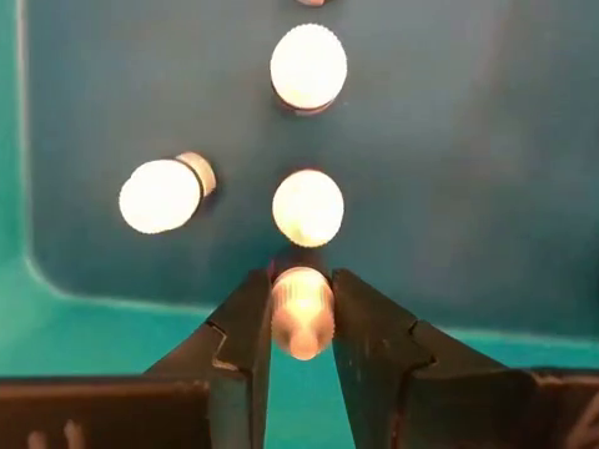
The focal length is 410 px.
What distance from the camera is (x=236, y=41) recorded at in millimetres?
125

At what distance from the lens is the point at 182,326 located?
137 mm

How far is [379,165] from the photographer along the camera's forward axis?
13.5cm

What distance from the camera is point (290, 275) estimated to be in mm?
99

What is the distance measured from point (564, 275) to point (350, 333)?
9.9 centimetres

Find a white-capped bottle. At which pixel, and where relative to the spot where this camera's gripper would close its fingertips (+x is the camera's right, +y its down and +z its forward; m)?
(301,308), offset (-0.002, 0.000, -0.020)

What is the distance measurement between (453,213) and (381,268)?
0.098 feet

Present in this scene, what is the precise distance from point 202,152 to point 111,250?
0.047 meters

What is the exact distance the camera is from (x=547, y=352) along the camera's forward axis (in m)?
0.145

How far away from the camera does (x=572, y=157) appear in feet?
0.451

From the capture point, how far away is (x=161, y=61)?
12.5 centimetres

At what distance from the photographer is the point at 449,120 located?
0.438 ft

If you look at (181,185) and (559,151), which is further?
(559,151)

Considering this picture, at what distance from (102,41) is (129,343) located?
97 mm

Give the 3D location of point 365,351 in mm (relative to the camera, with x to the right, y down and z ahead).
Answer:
(12, 24, 78)

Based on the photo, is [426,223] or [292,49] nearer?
[292,49]

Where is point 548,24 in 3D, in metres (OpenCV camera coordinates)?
(0.076, -0.062, 0.130)

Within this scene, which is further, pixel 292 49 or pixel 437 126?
pixel 437 126
